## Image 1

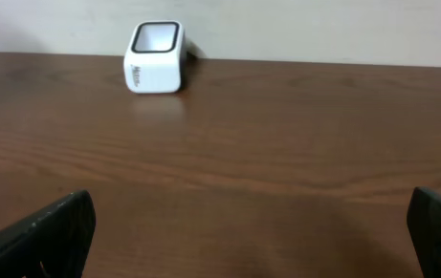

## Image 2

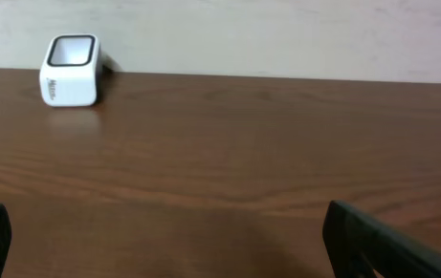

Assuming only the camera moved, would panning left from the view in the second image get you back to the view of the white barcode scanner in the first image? Yes
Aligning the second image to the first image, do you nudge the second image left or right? Right
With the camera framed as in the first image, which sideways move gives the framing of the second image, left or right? Right
